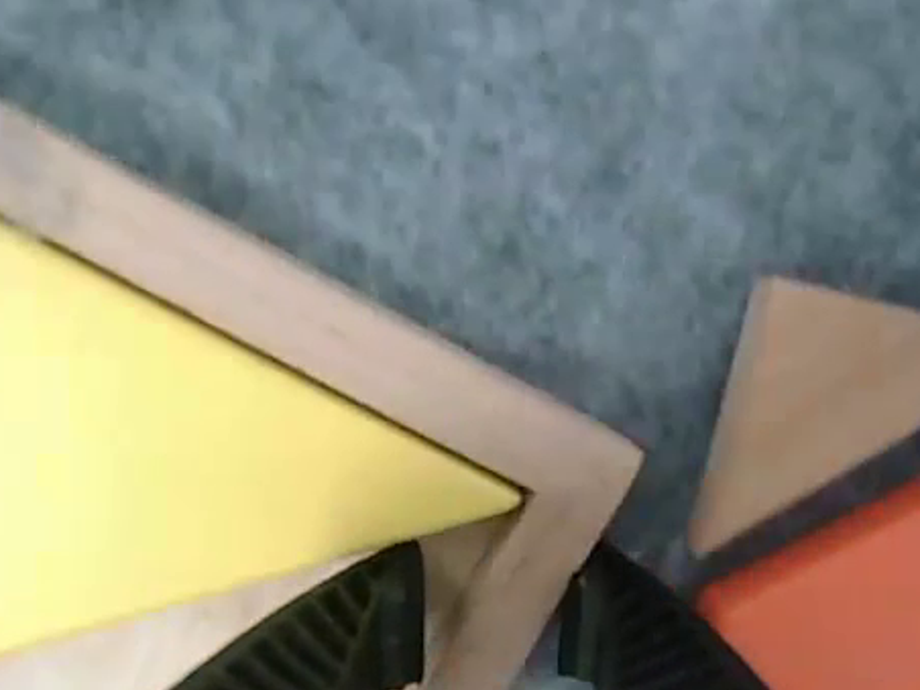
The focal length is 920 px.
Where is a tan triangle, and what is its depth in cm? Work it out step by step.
Position in the image: (827, 391)
Endpoints: (760, 279), (866, 460)
Span in pixels = √((866 - 760)² + (460 - 279)²) = 210 px
Real span ≈ 2.6 cm
Depth = focal length × real span / span in pixels = 920 × 2.6 / 210 = 11.4 cm
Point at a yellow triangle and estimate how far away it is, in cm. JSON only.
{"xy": [117, 463], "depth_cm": 11.2}
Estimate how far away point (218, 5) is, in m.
0.108
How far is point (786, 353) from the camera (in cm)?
11.0
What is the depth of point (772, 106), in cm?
11.2
